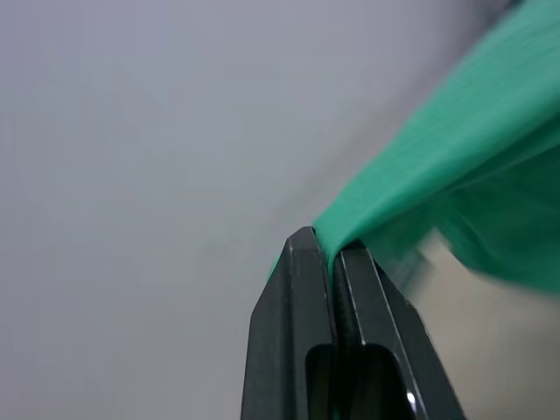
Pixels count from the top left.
<question>So how far away from us is the shorts seen at (x=455, y=175) in this picture? (Unit: mm) Reply in plain English.</question>
<answer>The distance between the lens and the shorts seen at (x=455, y=175) is 81 mm.</answer>
<question>What distance separates the point at (x=351, y=318) from the camera? (Unit: mm) Reply in plain English.</question>
<answer>Measured from the camera, the point at (x=351, y=318) is 63 mm away.</answer>
<question>Camera-to-point at (x=384, y=164) range? (Unit: mm) Reply in plain English.</question>
<answer>The point at (x=384, y=164) is at a depth of 90 mm.</answer>
<question>depth of the point at (x=349, y=322)
(Unit: mm) Reply in plain English.</question>
<answer>Relative to the camera, the point at (x=349, y=322) sits at a depth of 63 mm.</answer>
<question>How far off is the point at (x=282, y=262) from whoever took this picture? (Unit: mm) Reply in plain English.</question>
<answer>In camera coordinates, the point at (x=282, y=262) has a depth of 75 mm.</answer>
